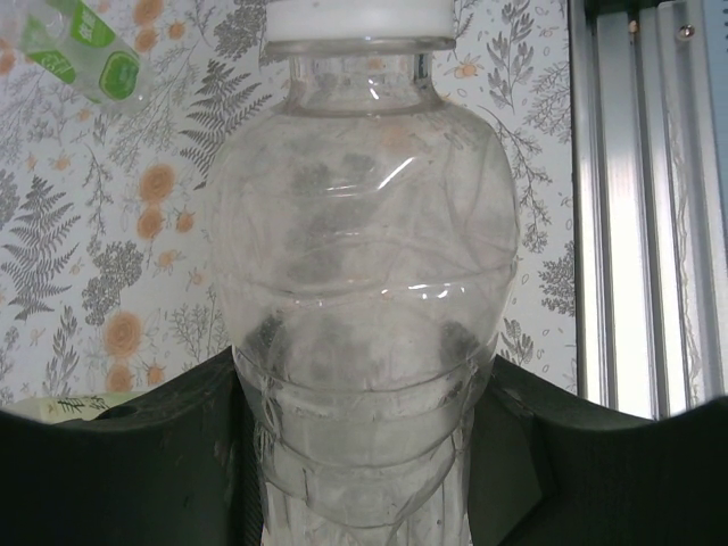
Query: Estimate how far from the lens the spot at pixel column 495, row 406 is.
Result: About 86 millimeters.
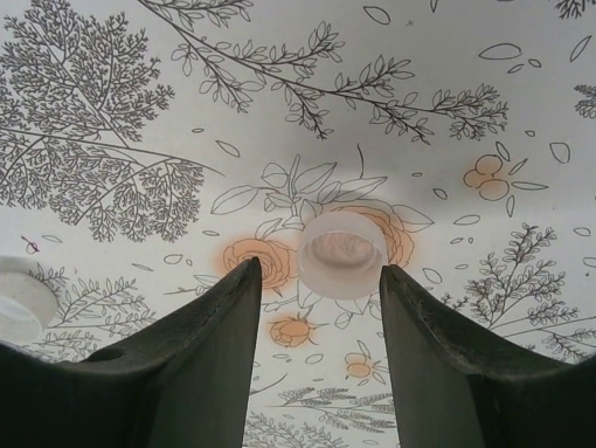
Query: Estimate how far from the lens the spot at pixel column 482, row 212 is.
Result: About 155 millimeters.
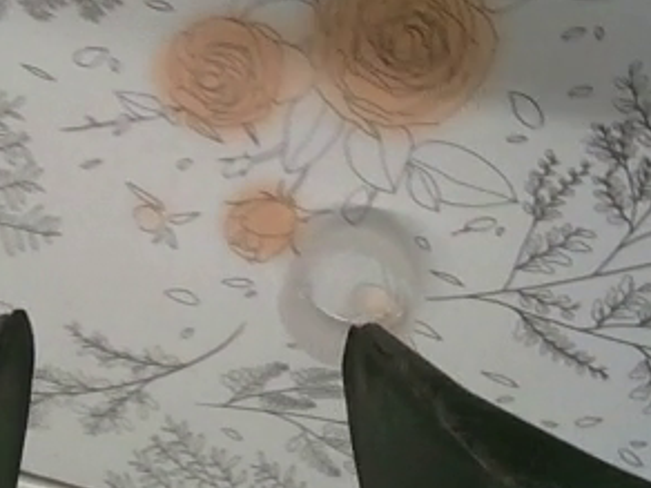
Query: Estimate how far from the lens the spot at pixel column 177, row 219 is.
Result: About 223 millimeters.
